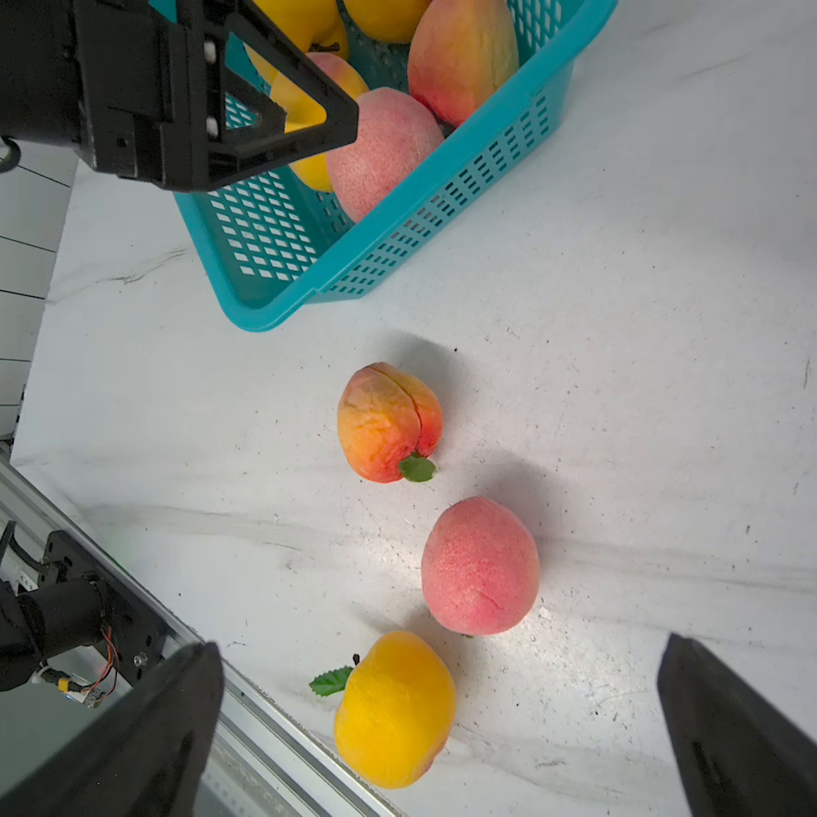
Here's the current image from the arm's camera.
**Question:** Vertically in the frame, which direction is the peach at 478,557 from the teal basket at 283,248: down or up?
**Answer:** down

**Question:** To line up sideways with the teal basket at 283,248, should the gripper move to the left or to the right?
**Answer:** left

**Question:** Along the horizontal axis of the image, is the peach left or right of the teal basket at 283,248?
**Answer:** right

